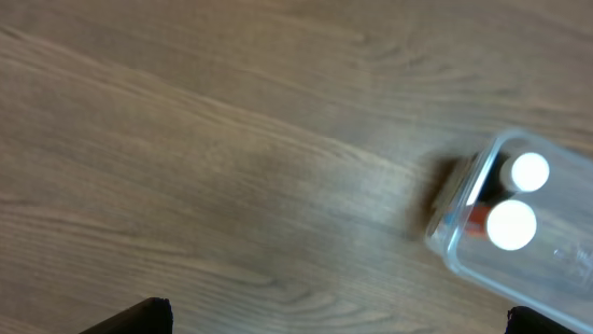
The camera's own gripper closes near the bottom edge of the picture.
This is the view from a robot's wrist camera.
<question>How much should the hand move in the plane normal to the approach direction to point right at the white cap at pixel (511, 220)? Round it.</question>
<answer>The gripper should go 13 cm right and 6 cm down.</answer>
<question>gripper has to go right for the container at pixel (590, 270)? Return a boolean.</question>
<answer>True</answer>
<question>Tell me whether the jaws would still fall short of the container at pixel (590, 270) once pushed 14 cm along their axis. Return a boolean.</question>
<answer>True</answer>
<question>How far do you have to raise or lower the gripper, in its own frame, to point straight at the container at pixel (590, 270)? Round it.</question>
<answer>The gripper's vertical error to the container at pixel (590, 270), expressed in its own frame, is 18 cm down.</answer>
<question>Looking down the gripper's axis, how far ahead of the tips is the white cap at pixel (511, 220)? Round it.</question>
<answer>Looks like 15 cm.</answer>
